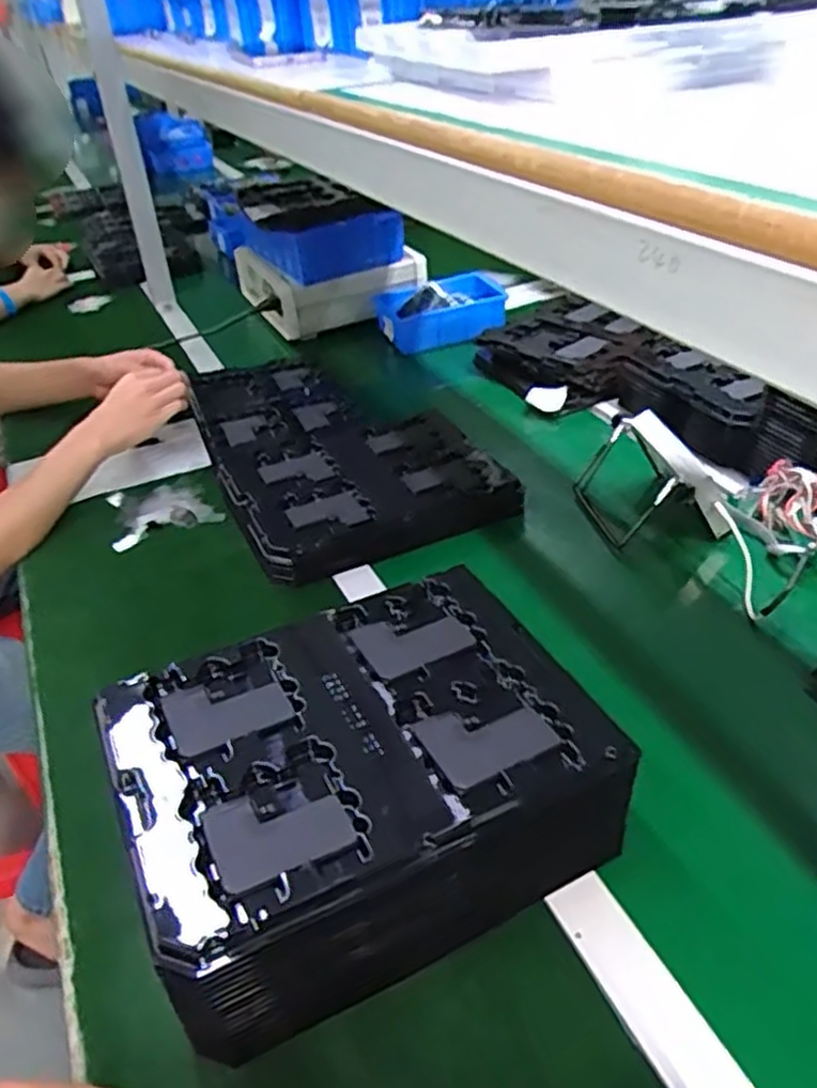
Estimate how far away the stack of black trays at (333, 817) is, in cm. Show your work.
Edges: (158, 979), (632, 742)
Real size ≈ 36.1 cm
Size in pixels = √((632 − 158)² + (979 − 742)²) = 530 px
Focal length ≈ 780 px
Distance = focal length × real size ÷ size in pixels = 780 × 36.1 ÷ 530 = 53.1 cm
